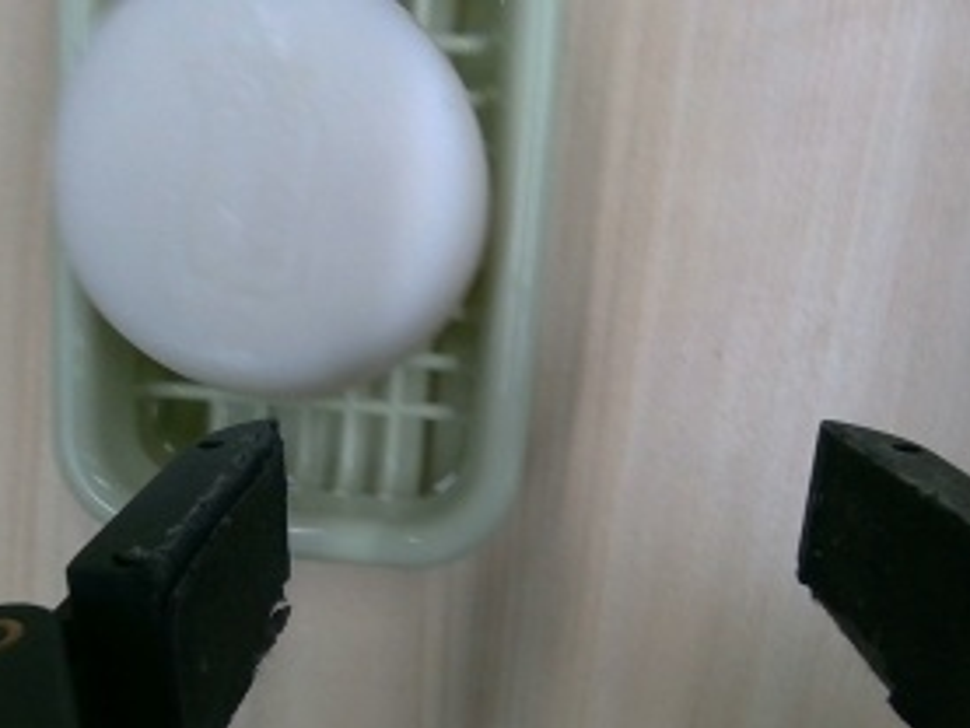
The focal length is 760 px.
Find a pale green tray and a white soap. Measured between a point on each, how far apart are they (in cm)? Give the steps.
Pale green tray: pixel (404, 446), depth: about 14.6 cm
White soap: pixel (274, 197), depth: about 10.8 cm
Difference across the image: about 4.0 cm
Depth difference = 14.6 - 10.8 = 3.8 cm
Straight-line distance = sqrt(difference across the image^2 + depth difference^2) = sqrt(4.0^2 + 3.8^2) = 5.5 cm
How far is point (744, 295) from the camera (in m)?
0.157
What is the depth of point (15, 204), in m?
0.159
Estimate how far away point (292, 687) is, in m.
0.174
